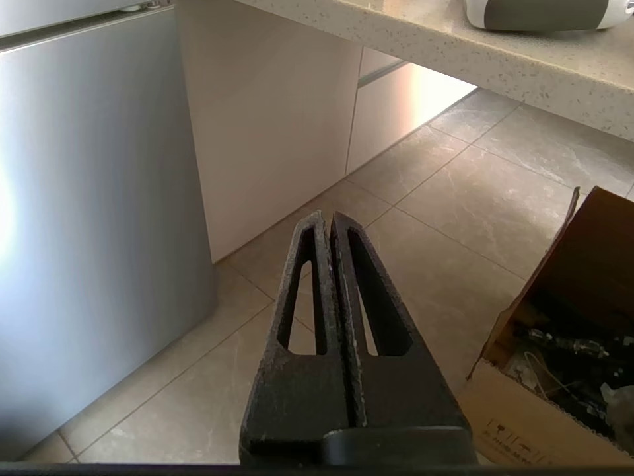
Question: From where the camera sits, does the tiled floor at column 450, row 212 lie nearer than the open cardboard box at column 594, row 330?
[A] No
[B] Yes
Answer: A

